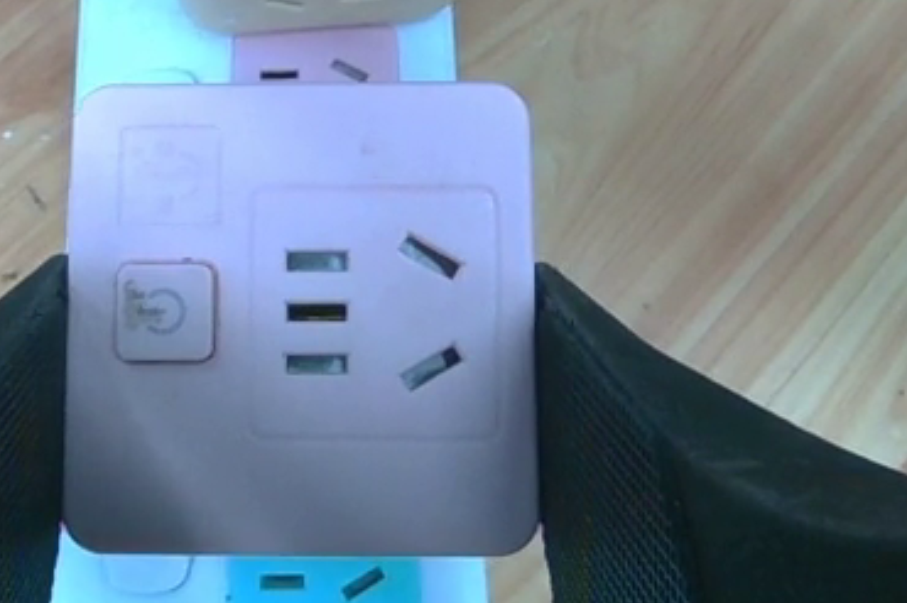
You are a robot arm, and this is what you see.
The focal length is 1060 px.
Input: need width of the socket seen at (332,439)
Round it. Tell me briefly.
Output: roughly 6 cm
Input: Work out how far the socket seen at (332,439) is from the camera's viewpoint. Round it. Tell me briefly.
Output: That's 12 cm.
